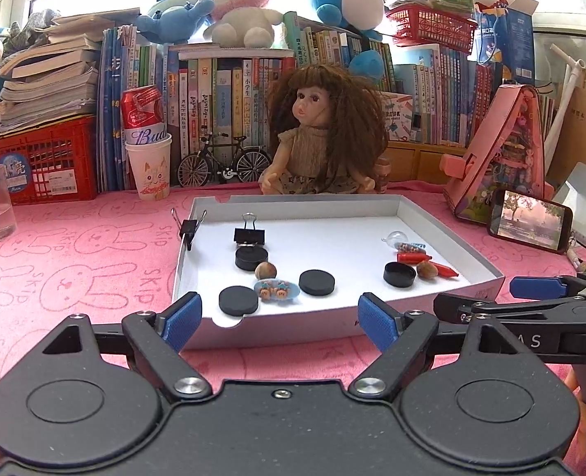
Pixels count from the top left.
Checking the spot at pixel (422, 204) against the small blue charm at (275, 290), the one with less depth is the small blue charm at (275, 290).
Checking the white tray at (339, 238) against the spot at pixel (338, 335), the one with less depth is the spot at pixel (338, 335).
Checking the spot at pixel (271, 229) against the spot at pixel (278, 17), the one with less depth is the spot at pixel (271, 229).
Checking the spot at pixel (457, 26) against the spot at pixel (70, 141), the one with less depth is the spot at pixel (70, 141).
